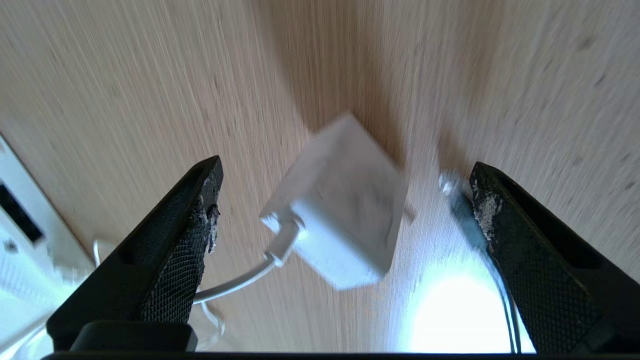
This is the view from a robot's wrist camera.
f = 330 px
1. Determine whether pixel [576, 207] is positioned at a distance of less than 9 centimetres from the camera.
No.
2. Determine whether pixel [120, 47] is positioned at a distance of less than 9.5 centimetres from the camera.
No.
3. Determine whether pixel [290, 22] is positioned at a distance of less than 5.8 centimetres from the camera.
No.
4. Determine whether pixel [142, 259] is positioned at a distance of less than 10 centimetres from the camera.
Yes.
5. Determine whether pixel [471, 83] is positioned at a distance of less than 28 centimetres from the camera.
Yes.
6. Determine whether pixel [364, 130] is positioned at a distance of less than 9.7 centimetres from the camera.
No.
